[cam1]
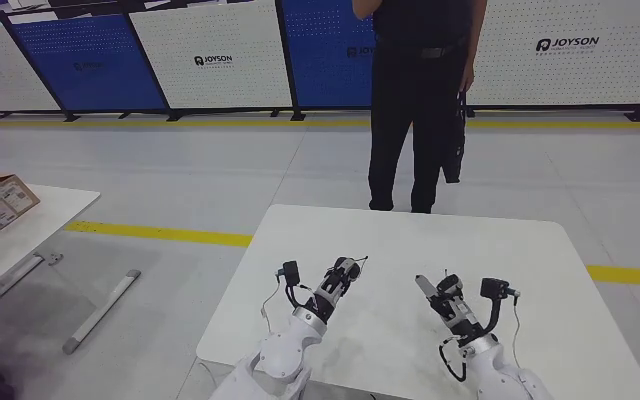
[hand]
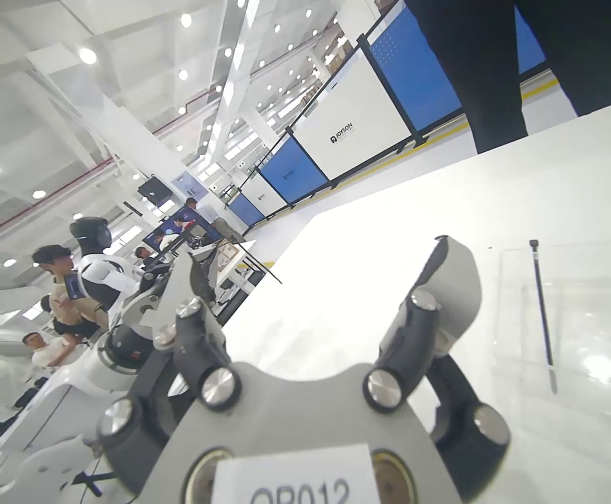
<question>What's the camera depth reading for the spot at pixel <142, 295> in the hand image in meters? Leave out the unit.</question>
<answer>0.23</answer>
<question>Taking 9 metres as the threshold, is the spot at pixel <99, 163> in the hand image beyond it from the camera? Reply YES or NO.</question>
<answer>NO.</answer>
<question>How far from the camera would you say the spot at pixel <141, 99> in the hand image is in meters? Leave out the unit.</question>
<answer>4.03</answer>
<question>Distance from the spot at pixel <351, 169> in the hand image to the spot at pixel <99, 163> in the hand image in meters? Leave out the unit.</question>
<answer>5.31</answer>
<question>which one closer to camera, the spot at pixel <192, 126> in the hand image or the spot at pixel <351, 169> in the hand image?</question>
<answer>spot at pixel <351, 169> in the hand image</answer>
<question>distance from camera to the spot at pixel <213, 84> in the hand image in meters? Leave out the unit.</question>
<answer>4.83</answer>
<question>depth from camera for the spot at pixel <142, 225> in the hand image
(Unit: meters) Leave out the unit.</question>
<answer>4.91</answer>
